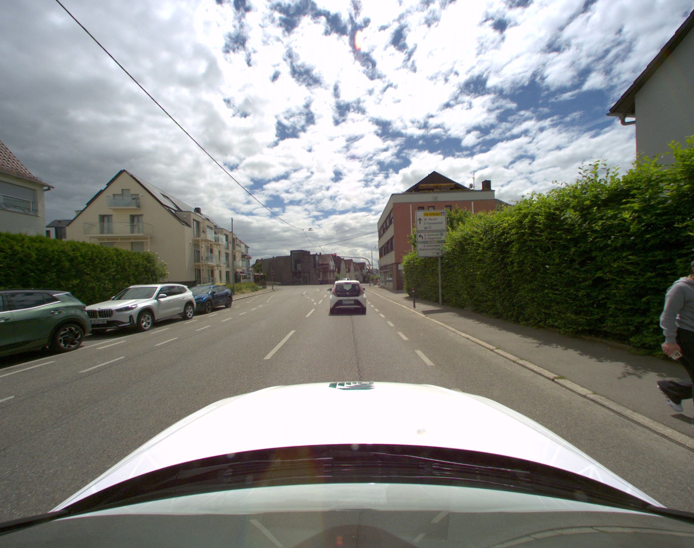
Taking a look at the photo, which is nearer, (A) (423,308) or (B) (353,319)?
(B) (353,319)

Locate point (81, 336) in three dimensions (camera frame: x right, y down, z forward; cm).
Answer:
(-706, 163, 726)

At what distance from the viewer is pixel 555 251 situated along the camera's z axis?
6002 millimetres

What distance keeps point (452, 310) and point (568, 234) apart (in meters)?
5.99

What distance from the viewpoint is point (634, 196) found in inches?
172

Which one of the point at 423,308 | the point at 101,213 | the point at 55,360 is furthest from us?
the point at 101,213

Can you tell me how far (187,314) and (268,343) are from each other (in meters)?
7.67

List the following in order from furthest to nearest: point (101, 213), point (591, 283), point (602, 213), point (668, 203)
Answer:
point (101, 213) > point (591, 283) > point (602, 213) > point (668, 203)

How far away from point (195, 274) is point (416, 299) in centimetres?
2562

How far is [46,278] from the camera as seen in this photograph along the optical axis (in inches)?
392

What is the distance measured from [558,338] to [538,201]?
10.5 ft

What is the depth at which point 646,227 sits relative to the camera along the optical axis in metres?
4.34

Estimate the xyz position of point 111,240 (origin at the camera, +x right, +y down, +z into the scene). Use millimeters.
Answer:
(-23558, -3289, 27471)

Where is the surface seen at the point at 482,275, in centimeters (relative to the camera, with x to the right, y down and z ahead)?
(447, 6, 902)

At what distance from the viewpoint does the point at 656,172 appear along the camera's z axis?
4.00 meters

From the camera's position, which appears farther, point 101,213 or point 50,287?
point 101,213

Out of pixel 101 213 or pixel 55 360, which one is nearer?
pixel 55 360

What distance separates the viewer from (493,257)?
322 inches

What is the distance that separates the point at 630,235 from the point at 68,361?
11050mm

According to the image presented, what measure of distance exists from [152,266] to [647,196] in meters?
19.8

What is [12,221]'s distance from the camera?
14397mm

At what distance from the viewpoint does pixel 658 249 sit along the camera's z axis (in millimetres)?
4248

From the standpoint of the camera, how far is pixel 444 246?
13.4 meters
